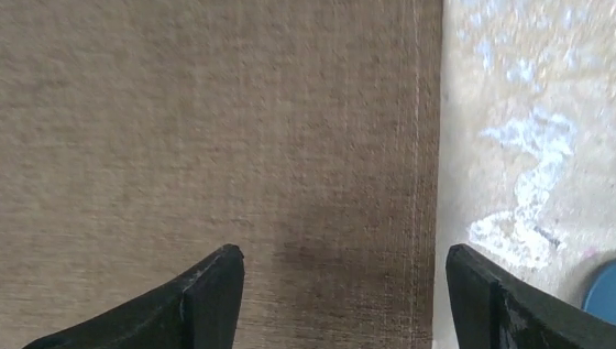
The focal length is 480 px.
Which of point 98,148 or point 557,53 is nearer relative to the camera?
point 557,53

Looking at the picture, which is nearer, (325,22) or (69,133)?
(325,22)

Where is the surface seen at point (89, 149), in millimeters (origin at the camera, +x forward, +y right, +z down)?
(191, -83, -9)

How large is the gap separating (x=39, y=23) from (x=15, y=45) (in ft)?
0.04

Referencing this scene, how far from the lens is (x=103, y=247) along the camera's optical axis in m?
0.20

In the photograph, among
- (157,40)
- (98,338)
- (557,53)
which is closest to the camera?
(98,338)

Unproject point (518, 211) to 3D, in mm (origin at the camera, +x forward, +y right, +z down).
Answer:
(171, 78, 14)

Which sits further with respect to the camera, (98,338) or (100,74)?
(100,74)

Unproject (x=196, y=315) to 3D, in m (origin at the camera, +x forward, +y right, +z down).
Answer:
(0.103, -0.024, 0.030)

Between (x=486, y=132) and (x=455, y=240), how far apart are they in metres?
0.04

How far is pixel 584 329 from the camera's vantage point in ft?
0.25

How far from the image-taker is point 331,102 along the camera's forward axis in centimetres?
17.2

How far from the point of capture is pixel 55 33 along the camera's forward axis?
0.18 meters

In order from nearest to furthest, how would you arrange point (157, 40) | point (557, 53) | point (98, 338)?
point (98, 338)
point (557, 53)
point (157, 40)

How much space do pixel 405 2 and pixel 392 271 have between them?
97 mm

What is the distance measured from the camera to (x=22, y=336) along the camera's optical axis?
216 mm

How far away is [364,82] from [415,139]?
27mm

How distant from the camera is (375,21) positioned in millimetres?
164

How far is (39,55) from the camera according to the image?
186 mm

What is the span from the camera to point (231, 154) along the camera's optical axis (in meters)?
0.18

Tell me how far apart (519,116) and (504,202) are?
0.03 metres

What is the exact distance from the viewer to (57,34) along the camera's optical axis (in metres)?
0.18

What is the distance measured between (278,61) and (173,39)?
0.04 m
